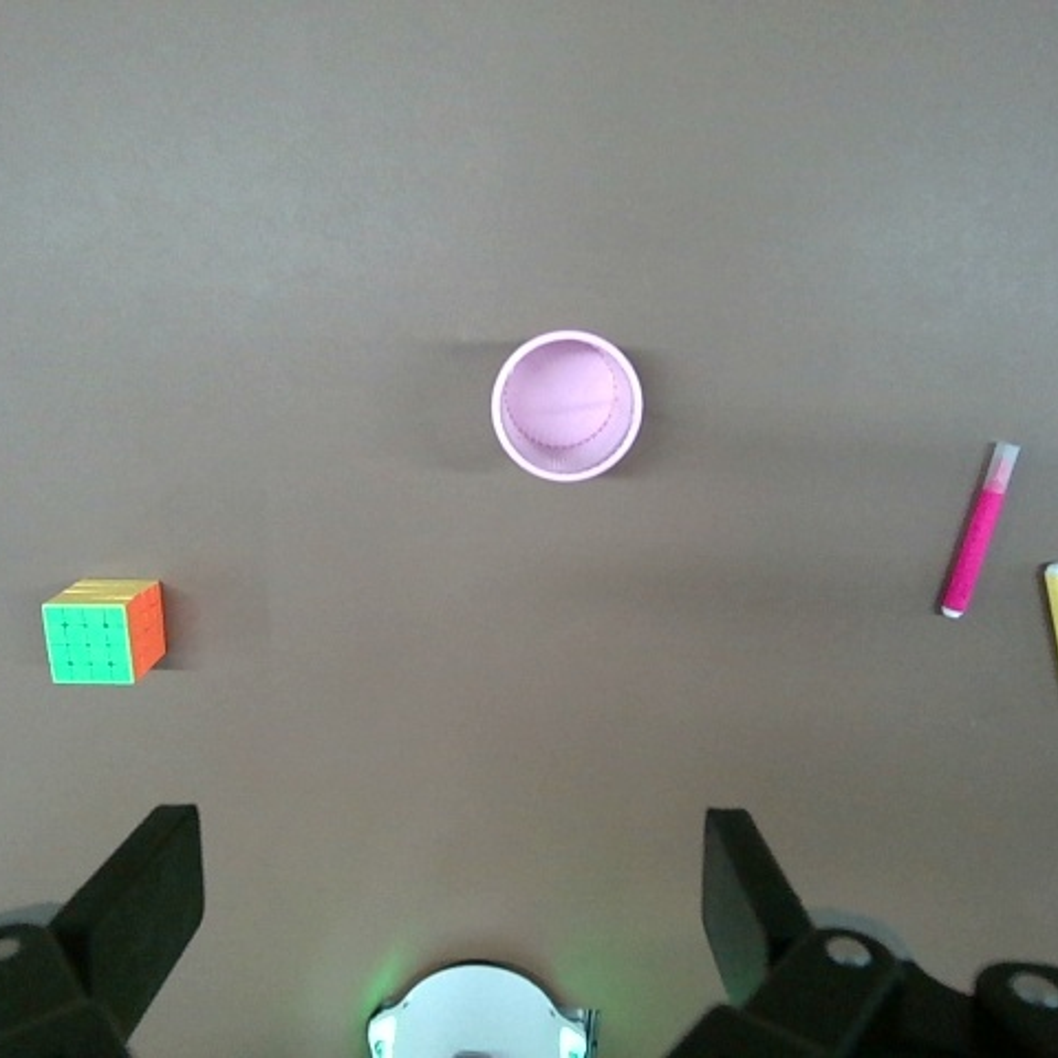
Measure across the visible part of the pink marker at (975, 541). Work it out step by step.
Physical span ≈ 13.1 cm
Edge pixels: (951, 615), (1008, 443)
Span in pixels = √((1008 − 951)² + (615 − 443)²) = 181 px
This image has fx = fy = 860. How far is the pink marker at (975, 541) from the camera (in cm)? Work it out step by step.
Distance from the camera = focal length × physical span ÷ span in pixels = 860 × 13.1 ÷ 181 = 62.2 cm
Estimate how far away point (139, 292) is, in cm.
59.5
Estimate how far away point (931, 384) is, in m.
0.604
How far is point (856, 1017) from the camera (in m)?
0.093
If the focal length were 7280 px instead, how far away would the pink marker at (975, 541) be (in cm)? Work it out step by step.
Distance from the camera = focal length × physical span ÷ span in pixels = 7280 × 13.1 ÷ 181 = 526.9 cm
